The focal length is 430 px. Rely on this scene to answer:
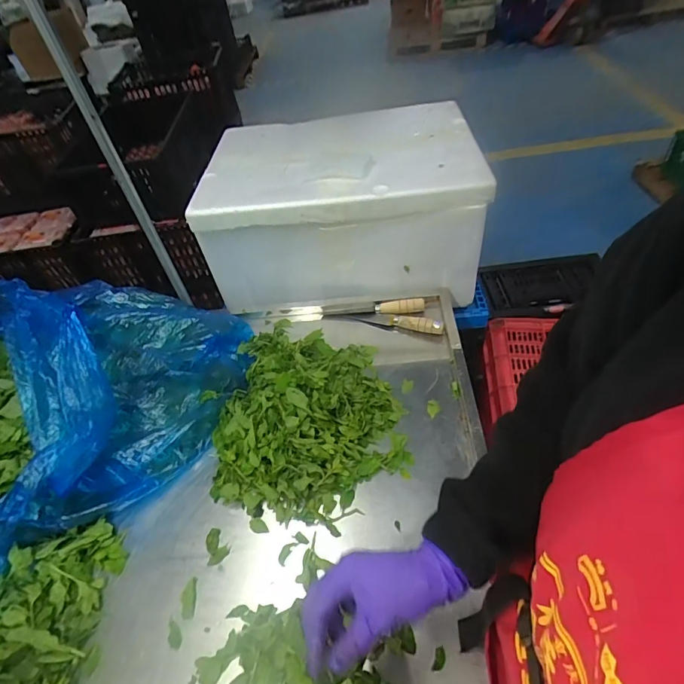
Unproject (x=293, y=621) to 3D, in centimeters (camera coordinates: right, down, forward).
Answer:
(-5.7, 33.0, 50.3)

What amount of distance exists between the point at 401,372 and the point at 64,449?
0.509 metres

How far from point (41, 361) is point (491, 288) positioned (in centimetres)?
107.5

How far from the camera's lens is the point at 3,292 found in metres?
0.774

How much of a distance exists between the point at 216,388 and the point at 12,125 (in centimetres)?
156.3

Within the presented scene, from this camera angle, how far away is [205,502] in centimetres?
63.2

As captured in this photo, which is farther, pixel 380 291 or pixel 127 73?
pixel 127 73

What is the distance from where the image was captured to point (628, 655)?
205mm

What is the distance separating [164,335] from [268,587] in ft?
1.439

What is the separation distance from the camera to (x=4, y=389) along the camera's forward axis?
2.256ft

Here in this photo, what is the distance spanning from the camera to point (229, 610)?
535mm

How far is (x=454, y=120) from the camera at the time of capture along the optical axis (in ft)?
2.854

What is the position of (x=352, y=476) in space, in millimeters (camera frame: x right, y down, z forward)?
(15, 196, 621)

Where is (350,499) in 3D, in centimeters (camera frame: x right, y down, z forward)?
(1.2, 22.5, 60.6)

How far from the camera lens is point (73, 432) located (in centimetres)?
55.3

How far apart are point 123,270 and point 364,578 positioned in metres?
1.540

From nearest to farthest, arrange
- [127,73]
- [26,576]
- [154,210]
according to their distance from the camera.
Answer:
[26,576]
[154,210]
[127,73]

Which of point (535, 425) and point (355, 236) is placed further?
point (355, 236)

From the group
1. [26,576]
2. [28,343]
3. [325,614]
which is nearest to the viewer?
[325,614]

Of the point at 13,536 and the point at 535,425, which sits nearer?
the point at 535,425

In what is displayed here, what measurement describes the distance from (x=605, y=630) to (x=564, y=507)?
3.25 inches

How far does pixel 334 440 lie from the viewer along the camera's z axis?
638 millimetres

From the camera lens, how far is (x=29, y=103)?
1.646 metres
